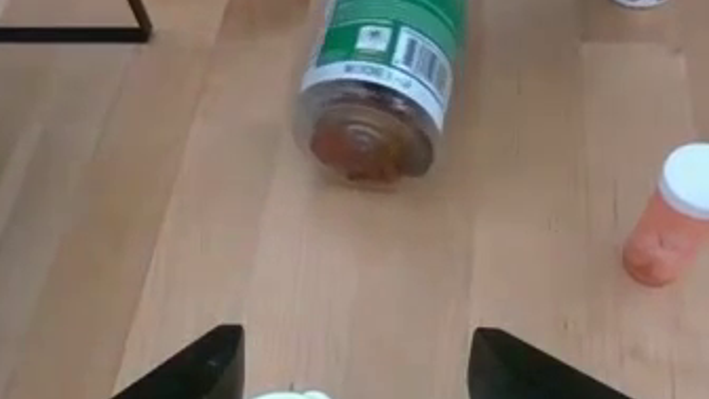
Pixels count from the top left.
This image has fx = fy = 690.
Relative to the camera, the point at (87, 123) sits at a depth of 37 cm.
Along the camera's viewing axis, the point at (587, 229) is 31 cm out.
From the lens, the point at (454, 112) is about 35 cm away.
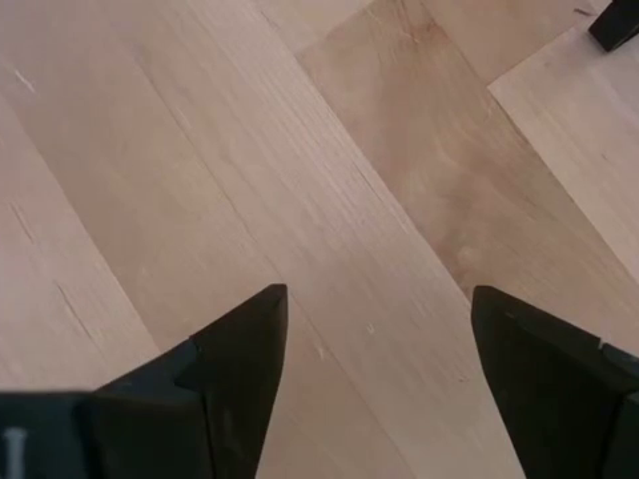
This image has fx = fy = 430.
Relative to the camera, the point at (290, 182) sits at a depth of 15 cm.
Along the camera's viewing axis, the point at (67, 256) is 15 cm out.
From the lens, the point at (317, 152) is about 15 cm away.
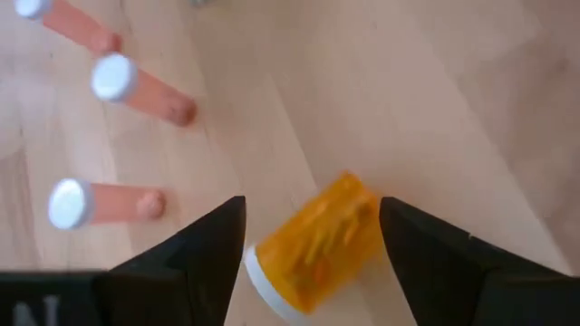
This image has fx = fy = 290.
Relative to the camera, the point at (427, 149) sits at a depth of 16 cm.
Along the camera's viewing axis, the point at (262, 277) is 12 cm out.
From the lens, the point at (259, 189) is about 18 cm away.
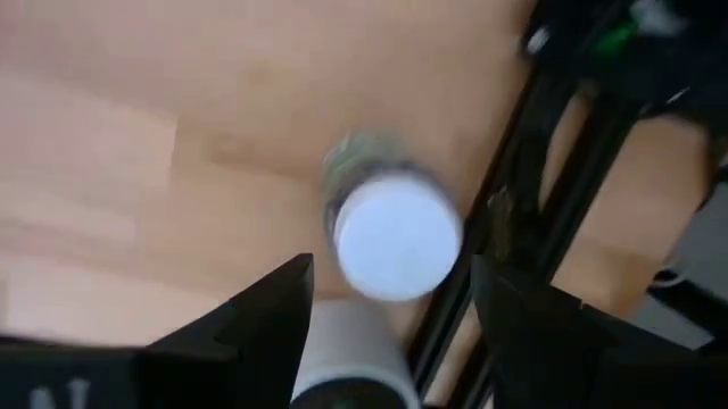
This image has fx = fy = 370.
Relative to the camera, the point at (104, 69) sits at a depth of 21 cm.
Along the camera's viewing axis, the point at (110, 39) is 21 cm out.
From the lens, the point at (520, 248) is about 21 cm away.
